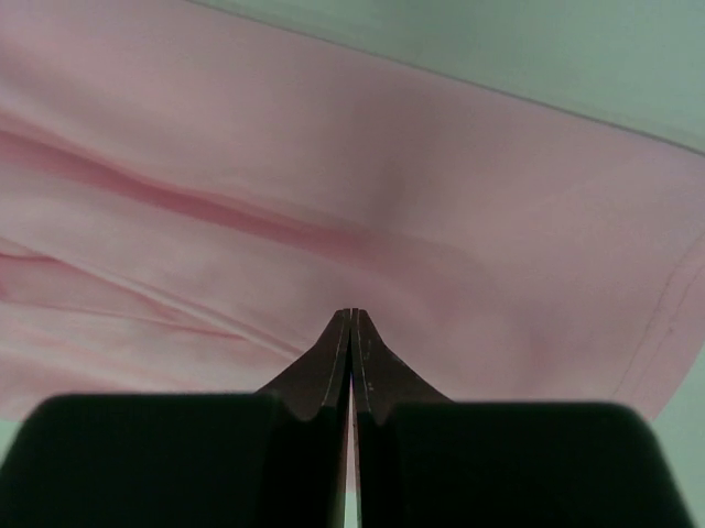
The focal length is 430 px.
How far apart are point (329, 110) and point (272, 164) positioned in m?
0.03

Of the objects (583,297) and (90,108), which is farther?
(583,297)

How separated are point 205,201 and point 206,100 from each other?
0.121 feet

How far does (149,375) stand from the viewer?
0.20 m

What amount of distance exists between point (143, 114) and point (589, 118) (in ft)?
0.52

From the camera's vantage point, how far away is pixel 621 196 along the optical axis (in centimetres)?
16.1

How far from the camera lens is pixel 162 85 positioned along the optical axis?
0.15 meters

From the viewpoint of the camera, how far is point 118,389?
0.21 metres

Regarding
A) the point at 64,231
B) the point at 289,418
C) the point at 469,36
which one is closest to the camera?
the point at 289,418

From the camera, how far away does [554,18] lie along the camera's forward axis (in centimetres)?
14.0

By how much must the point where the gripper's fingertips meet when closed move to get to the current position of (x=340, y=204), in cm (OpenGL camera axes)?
(-0.4, 4.3, -1.5)

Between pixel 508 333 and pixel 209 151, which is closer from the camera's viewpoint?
pixel 209 151

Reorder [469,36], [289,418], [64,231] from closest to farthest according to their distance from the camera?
[289,418]
[469,36]
[64,231]

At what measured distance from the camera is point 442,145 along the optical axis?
155 millimetres

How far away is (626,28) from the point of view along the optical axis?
0.14 meters

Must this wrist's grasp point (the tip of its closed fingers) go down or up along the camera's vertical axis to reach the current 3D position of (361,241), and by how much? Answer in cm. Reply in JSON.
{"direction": "up", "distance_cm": 2.9}

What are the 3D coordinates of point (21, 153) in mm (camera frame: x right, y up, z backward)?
(-123, 43, -158)

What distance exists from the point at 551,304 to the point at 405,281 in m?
0.06

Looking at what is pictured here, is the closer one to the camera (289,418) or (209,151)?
(289,418)

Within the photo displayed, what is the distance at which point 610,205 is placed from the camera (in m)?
0.16

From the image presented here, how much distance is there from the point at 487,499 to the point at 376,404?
0.05 metres

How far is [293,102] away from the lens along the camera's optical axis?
151 millimetres

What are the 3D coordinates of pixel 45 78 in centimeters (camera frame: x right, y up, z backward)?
(-10.7, 6.6, -14.8)

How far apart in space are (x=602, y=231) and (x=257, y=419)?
0.557ft

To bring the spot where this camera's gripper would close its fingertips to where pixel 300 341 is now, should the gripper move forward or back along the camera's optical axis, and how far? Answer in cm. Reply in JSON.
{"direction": "forward", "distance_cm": 3.4}

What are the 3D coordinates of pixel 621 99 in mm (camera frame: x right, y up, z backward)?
(94, 60, -149)

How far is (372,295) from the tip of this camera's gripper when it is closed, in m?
0.03
